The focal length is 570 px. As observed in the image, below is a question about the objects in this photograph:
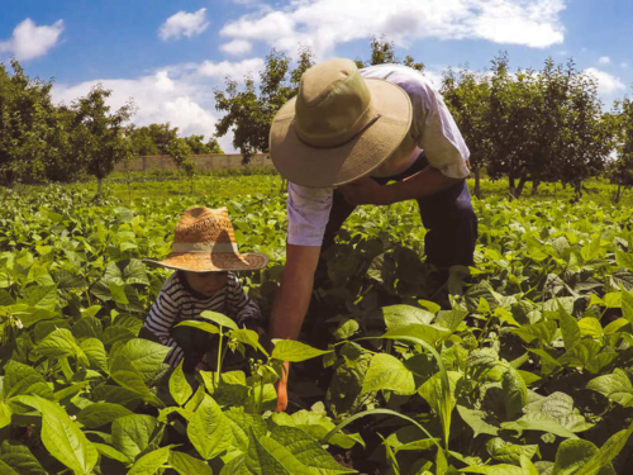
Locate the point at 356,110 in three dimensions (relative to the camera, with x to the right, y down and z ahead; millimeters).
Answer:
(144, -466, 2102)

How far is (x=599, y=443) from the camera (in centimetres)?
155

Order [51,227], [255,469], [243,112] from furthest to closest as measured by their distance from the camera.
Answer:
[243,112], [51,227], [255,469]

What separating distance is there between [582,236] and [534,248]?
0.95 meters

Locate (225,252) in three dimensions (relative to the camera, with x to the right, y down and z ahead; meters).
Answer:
(-0.42, 0.07, 2.57)

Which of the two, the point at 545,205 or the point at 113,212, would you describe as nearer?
the point at 113,212

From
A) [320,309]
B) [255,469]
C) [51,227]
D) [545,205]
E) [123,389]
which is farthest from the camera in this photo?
[545,205]

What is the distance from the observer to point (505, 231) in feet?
12.3

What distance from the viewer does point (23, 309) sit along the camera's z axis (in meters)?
1.64

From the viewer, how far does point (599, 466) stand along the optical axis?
1115 mm

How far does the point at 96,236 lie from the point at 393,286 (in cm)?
168

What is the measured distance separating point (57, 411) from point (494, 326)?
1.49 m

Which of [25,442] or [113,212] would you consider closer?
[25,442]

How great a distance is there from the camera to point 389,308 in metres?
1.69

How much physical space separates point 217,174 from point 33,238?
4834 cm

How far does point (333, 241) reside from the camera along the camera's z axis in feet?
10.9

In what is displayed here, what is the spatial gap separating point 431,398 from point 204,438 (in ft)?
1.83

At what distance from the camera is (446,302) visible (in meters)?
2.73

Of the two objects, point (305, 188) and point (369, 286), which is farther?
point (369, 286)

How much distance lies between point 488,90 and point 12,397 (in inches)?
1124

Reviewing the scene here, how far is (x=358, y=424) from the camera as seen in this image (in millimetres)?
2113

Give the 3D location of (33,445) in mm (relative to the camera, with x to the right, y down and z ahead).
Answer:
(-701, 515, 1353)

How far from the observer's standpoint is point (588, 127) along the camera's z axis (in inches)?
979
